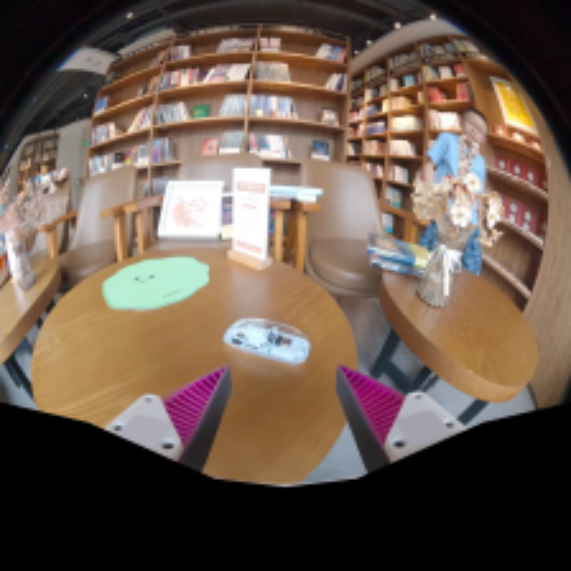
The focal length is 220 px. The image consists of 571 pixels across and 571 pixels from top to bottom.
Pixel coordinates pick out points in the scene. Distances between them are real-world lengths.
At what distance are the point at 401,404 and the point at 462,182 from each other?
0.418 meters

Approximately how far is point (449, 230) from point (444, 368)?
0.858 feet

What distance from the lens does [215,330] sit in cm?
31.1

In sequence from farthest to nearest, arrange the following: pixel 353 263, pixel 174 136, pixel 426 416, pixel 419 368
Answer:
pixel 174 136 → pixel 419 368 → pixel 353 263 → pixel 426 416

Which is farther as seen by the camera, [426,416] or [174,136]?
[174,136]

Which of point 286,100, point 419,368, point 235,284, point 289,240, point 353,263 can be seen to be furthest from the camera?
point 286,100

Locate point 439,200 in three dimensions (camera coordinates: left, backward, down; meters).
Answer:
(-0.281, -0.312, -0.154)

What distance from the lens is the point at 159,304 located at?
344 millimetres

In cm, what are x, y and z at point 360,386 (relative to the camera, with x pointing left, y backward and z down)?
(-4.6, -12.1, 6.2)

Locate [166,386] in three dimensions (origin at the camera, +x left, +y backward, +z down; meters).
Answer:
(0.139, -0.214, 0.119)

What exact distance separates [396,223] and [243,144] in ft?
6.934

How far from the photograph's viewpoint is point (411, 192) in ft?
7.791

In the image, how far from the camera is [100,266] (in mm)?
677

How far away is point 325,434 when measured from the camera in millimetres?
187

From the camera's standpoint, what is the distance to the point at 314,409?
0.215m

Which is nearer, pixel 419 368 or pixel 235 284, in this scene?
pixel 235 284

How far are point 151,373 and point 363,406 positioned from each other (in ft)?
0.810

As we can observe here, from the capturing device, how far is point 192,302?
0.364m

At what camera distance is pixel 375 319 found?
52.93 inches

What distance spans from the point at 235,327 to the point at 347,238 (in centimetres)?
95.7

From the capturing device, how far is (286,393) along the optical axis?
9.09 inches

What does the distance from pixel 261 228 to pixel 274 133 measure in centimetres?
185.9

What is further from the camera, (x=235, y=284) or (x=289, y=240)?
(x=289, y=240)
